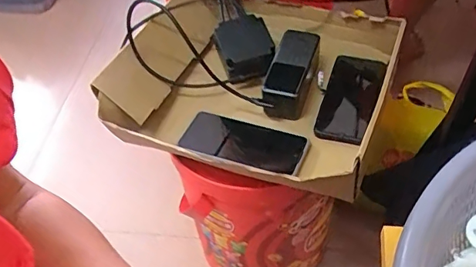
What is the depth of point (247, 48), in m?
0.64
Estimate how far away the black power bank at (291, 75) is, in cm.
64.6
